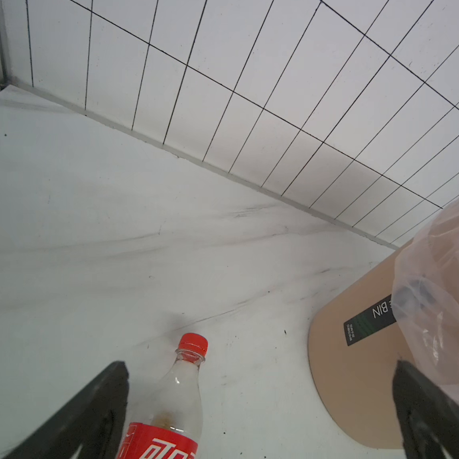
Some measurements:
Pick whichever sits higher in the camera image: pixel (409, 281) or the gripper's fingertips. pixel (409, 281)
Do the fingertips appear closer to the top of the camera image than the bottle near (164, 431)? yes
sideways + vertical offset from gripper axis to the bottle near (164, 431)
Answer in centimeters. 6.8 centimeters to the left, 15.1 centimeters down
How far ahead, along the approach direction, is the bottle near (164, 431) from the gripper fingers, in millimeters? ~57 millimeters
